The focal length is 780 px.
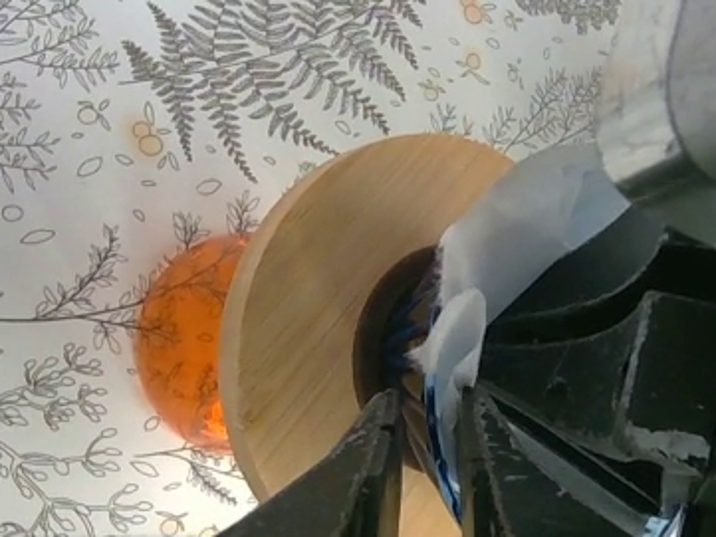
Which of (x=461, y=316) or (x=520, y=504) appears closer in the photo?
(x=520, y=504)

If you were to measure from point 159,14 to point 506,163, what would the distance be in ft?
0.554

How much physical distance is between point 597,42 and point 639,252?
0.353 meters

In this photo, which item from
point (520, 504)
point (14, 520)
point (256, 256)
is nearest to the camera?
point (520, 504)

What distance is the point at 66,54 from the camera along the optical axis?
0.978ft

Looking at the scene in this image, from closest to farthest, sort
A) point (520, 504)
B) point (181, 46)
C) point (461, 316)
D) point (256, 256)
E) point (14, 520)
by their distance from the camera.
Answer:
point (520, 504)
point (461, 316)
point (256, 256)
point (14, 520)
point (181, 46)

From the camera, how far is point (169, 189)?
1.031 ft

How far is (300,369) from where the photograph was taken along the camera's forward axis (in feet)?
0.593

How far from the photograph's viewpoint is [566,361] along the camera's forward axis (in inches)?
5.36

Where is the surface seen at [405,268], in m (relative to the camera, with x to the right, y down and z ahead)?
(0.012, 0.000, 0.196)

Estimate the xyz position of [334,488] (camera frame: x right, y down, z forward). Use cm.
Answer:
(-0.3, 2.8, 9.7)

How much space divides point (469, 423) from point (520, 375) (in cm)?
2.7

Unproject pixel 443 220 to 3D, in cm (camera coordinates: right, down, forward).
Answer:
(2.3, -1.2, 20.4)

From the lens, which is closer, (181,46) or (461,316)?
(461,316)

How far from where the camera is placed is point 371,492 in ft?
0.317

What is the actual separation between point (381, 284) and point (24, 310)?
6.10 inches

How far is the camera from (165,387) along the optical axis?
0.307 metres

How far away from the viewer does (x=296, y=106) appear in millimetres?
345

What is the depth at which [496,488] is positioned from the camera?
0.309ft

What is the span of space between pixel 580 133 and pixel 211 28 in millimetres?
213

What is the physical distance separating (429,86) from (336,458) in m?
0.299

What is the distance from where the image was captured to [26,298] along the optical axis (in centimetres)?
28.6
